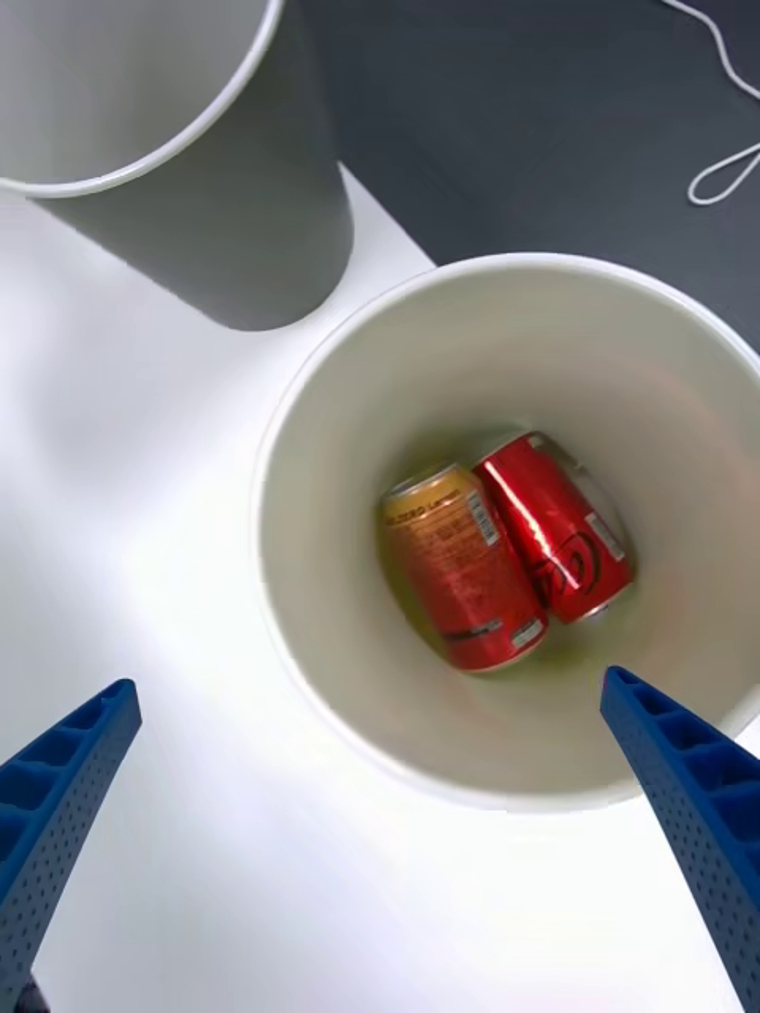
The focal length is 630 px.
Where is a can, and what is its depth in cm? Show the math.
Position in the image: (459, 561)
Edge pixels: (415, 477), (513, 660)
Apparent size = sqrt((513 - 415)^2 + (660 - 477)^2) = 208 px
Actual size: about 12.0 cm
Depth = focal length * actual size / apparent size = 630 * 12.0 / 208 = 36.3 cm
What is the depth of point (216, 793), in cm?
47.5
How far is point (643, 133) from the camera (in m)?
0.523
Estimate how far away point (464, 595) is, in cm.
36.0
